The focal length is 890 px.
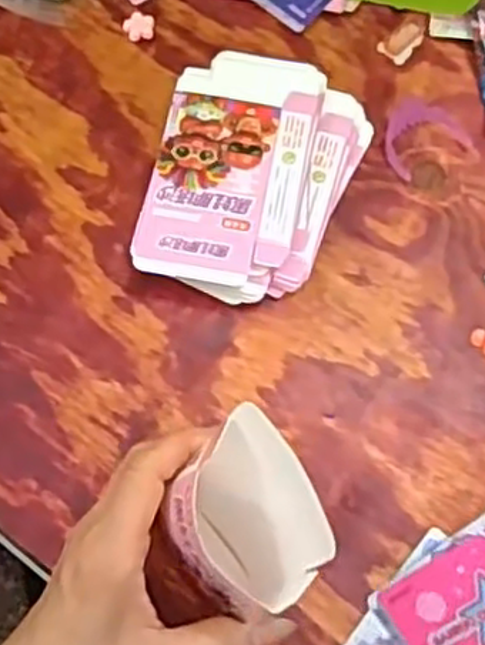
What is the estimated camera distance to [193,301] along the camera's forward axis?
0.50 meters

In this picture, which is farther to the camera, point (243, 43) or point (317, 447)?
point (243, 43)

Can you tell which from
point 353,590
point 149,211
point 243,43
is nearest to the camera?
point 353,590

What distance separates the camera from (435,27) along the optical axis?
1.916 feet

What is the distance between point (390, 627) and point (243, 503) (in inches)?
5.54

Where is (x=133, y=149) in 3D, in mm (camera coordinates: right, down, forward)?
(-67, -107, 536)

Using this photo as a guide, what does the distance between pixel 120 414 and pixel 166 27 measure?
25.9 centimetres

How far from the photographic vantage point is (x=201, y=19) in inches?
22.70

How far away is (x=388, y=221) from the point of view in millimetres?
533

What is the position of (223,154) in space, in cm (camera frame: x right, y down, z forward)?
(-1.2, -9.9, 51.6)

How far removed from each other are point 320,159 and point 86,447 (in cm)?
21.6

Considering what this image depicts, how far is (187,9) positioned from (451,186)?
0.21m

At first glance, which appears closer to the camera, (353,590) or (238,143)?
(353,590)

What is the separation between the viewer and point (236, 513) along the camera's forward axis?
1.184 feet

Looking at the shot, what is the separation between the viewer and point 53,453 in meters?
0.47

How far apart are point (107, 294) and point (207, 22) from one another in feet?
0.66

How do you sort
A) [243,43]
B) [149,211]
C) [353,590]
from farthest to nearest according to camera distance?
[243,43] → [149,211] → [353,590]

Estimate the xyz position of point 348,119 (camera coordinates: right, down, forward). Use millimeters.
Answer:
(64, -125, 546)

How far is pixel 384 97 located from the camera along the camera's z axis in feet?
1.85

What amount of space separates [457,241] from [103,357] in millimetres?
216

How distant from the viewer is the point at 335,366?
50.2 cm

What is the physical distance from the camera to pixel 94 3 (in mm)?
575
